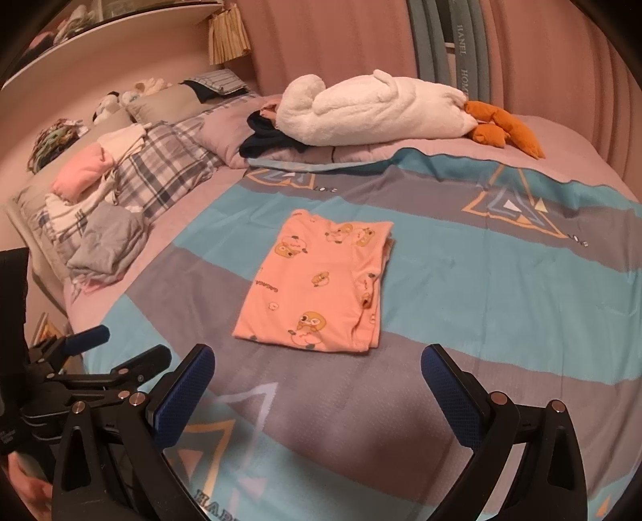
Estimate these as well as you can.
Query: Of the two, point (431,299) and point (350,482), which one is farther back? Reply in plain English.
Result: Point (431,299) is deeper.
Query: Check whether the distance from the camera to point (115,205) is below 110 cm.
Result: Yes
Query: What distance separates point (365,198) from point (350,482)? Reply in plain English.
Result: Around 47.9 cm.
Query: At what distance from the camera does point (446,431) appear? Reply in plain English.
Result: Somewhere near 17.9 cm.
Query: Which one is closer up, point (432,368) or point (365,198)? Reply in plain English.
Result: Looks like point (432,368).
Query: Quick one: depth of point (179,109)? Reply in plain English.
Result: It's 87.0 cm away.
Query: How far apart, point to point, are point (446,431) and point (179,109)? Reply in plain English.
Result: The distance is about 144.6 cm.
